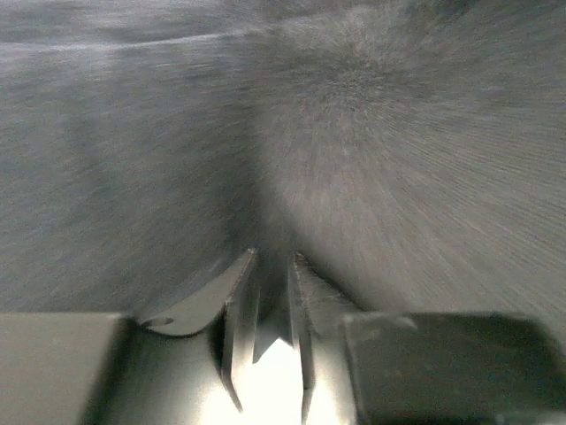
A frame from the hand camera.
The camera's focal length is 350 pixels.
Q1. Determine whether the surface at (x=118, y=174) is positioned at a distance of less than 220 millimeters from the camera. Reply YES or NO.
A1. YES

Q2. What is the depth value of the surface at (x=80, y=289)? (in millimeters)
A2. about 126 millimeters

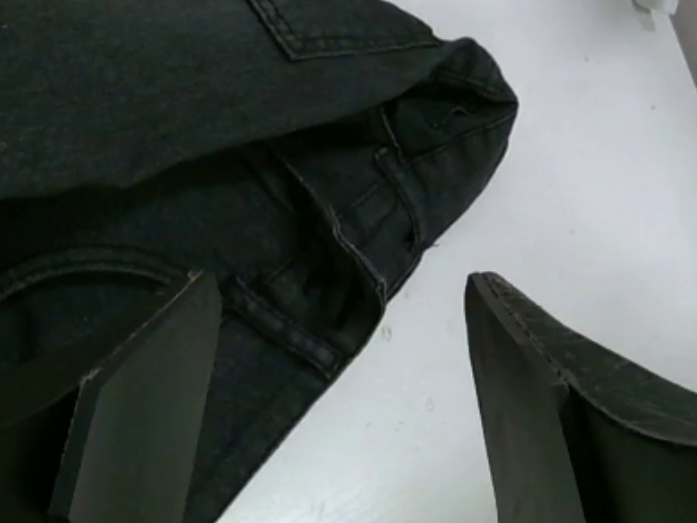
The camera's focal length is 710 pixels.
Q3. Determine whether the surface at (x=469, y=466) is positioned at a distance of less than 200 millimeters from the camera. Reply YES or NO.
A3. NO

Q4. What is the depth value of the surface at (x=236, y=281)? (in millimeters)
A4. about 296 millimeters

